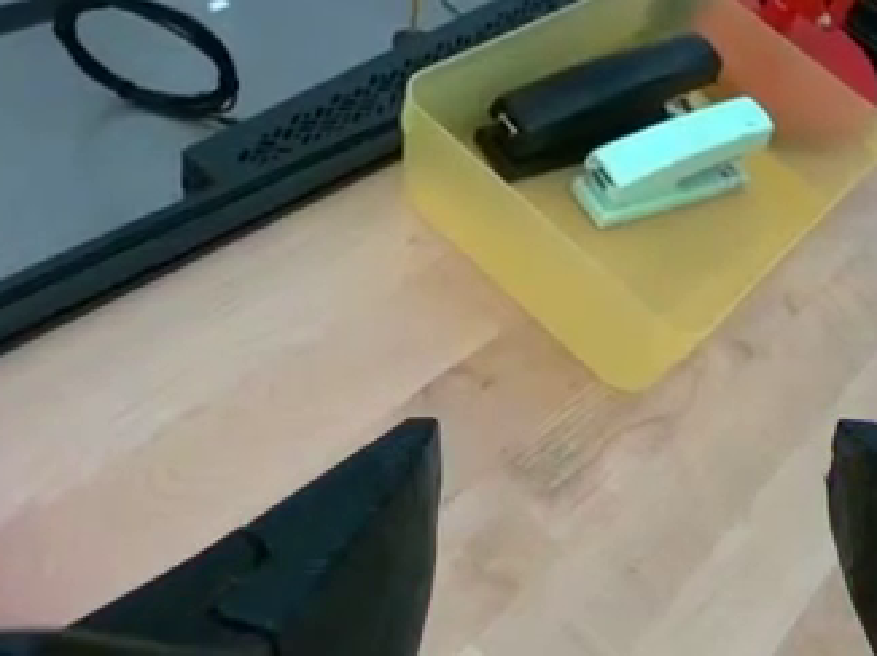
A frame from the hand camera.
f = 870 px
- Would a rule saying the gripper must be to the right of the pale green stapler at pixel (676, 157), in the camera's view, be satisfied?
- no
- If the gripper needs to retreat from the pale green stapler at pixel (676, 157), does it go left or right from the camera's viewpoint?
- left
